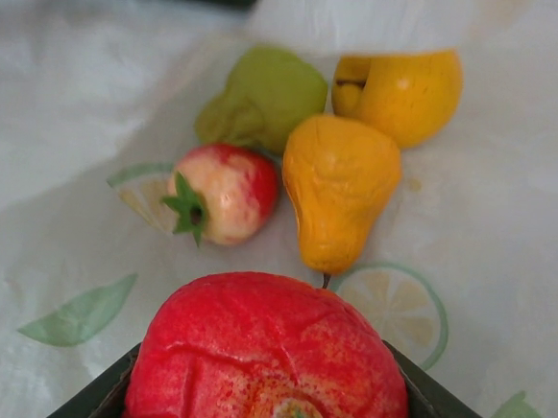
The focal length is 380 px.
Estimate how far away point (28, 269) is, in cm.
22.2
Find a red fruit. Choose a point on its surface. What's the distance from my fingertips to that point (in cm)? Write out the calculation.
Where the fingertips would meet: at (262, 362), depth: about 9.5 cm
Red fruit: at (257, 363), depth: about 6.8 cm
Ahead = object depth - fingertip depth = 6.8 - 9.5 = -2.7 cm
Right of the fingertips: about -0.1 cm
Down from the fingertips: about -0.9 cm
Straight-line distance = sqrt(ahead^2 + right^2 + down^2) = sqrt((-2.7)^2 + (-0.1)^2 + (-0.9)^2) = 2.8 cm
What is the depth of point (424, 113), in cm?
21.8
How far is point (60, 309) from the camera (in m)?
0.21
